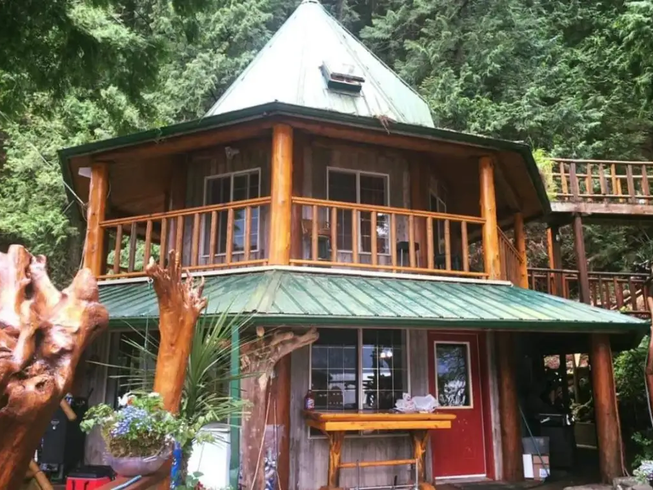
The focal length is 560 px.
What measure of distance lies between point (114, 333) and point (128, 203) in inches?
140

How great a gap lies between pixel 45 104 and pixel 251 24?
44.5 ft

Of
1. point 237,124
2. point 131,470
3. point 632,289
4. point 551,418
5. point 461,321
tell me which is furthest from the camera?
point 632,289

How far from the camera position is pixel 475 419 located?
9.05 metres

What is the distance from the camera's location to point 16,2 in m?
7.02

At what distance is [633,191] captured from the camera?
14.1 meters

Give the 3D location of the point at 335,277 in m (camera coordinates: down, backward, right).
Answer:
(0.46, -7.76, 0.13)

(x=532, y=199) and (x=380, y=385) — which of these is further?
(x=532, y=199)

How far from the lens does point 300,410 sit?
7.90m

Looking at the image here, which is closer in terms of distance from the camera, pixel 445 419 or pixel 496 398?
pixel 445 419

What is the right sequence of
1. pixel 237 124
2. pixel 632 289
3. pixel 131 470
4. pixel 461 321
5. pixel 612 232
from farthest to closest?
pixel 612 232 > pixel 632 289 > pixel 237 124 > pixel 461 321 > pixel 131 470

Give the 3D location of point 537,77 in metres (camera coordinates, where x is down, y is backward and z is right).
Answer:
(-6.19, -20.58, 7.80)

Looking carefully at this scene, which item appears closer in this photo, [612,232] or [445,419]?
[445,419]

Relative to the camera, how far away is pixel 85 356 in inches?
357

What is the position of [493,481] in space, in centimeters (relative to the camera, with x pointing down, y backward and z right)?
(367, -863, 259)

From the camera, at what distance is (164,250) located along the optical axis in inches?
333

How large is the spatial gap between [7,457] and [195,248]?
6.37 m

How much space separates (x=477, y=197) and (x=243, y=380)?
7.53m

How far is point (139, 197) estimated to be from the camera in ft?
38.1

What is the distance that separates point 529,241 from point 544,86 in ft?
18.8

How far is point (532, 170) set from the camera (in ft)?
30.8

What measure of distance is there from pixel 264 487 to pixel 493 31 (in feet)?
65.0

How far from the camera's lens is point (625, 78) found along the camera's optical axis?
20.7 m
